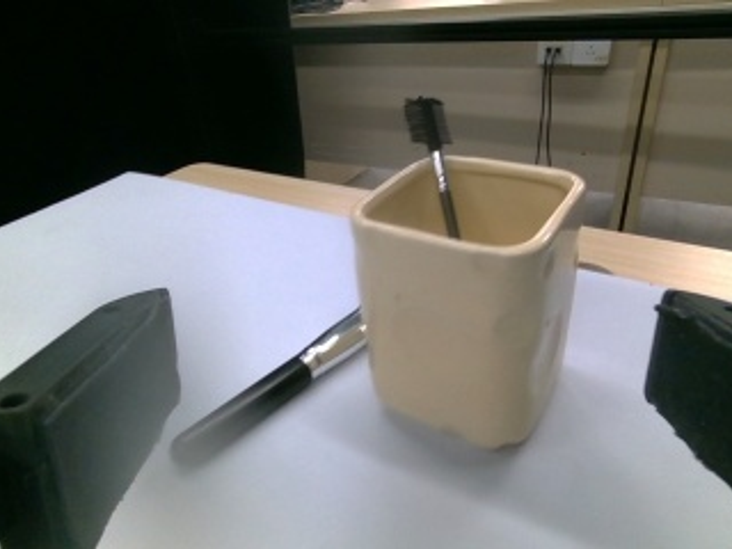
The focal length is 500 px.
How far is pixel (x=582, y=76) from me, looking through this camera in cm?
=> 126.7 cm
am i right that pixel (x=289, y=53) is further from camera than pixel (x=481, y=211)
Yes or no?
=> Yes
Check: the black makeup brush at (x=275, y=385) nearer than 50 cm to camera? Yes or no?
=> Yes
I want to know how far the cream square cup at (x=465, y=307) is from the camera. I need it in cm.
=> 18.5 cm
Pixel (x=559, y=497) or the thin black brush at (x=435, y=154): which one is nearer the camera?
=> Pixel (x=559, y=497)
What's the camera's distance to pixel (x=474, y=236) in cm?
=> 25.3 cm
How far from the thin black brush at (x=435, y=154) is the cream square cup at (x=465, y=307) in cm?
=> 9.1 cm
